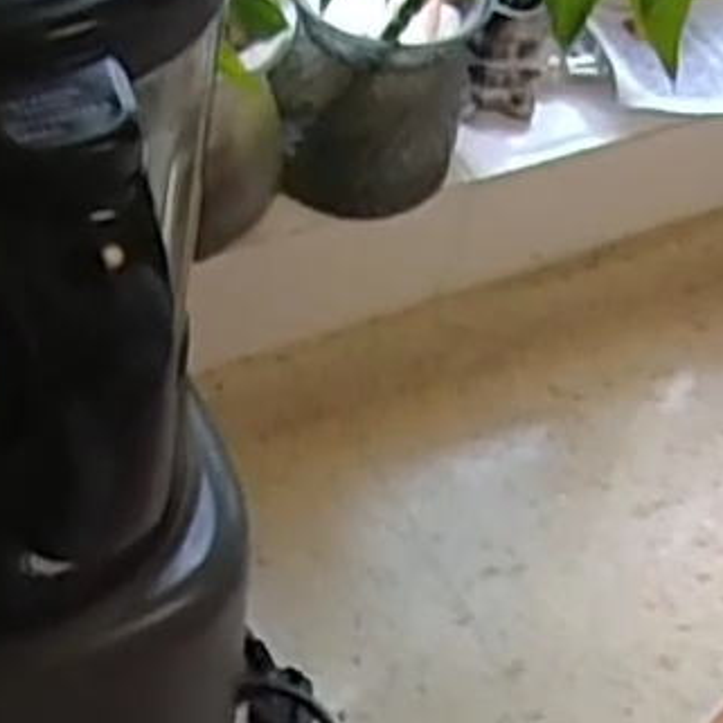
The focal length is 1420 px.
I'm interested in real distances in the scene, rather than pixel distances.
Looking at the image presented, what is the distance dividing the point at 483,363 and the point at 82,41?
1.810 feet

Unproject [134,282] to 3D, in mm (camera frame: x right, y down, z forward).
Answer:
(-54, -19, 333)

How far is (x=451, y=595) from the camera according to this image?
778 mm

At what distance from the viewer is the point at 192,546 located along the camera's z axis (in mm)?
544

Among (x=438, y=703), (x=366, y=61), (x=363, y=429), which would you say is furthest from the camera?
(x=363, y=429)

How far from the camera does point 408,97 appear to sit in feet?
2.26

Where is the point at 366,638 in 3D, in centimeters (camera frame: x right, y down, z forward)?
(0.1, 14.1, 75.3)

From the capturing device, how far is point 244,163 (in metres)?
0.67

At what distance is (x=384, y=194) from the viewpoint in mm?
720

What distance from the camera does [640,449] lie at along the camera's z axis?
84.6 centimetres

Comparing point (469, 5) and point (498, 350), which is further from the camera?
point (498, 350)

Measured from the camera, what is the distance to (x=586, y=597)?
31.04 inches

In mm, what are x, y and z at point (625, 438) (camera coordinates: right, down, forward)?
(151, 42, 848)

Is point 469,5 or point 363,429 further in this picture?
point 363,429

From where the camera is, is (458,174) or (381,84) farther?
(458,174)

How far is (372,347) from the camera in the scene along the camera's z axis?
82.0 centimetres

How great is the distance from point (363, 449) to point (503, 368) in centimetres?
10.3

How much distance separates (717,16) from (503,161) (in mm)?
209

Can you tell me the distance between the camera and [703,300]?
0.92 meters

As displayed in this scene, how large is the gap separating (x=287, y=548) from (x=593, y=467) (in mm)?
188

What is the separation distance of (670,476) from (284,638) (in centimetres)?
24.8

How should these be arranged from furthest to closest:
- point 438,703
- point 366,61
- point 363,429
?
point 363,429
point 438,703
point 366,61

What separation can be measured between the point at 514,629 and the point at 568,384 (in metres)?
0.16
